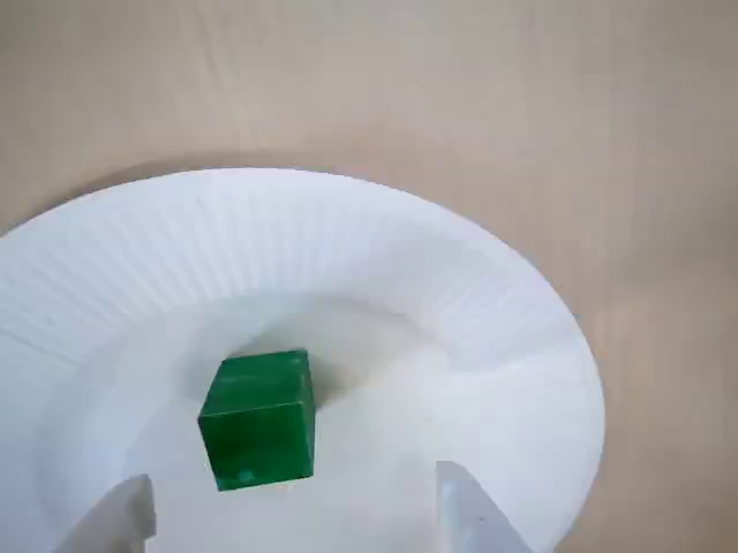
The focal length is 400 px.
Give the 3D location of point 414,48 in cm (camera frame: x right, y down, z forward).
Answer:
(1.5, -5.0, 7.9)

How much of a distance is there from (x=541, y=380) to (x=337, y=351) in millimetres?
58

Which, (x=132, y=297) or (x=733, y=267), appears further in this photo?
(x=733, y=267)

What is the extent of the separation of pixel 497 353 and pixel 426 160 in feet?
0.176

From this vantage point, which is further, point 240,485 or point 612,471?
point 612,471

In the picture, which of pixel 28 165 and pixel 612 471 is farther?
pixel 612 471

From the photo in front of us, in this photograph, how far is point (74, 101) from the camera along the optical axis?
0.242 feet

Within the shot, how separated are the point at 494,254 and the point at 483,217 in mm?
12

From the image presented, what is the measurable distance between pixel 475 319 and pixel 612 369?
60 millimetres

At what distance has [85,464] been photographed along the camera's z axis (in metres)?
0.106

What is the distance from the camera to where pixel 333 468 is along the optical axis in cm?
12.4

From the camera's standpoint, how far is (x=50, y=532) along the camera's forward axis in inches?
4.33

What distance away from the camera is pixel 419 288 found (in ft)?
0.307

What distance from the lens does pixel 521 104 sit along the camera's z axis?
3.40 inches

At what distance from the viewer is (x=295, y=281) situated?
8.9 centimetres

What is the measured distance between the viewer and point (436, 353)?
10.7 centimetres

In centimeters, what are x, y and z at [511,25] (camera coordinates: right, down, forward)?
(3.5, -5.5, 7.9)

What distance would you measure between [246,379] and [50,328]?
0.041 metres

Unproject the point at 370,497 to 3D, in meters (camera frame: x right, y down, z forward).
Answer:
(0.011, 0.064, 0.132)

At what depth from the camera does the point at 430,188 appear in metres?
0.091
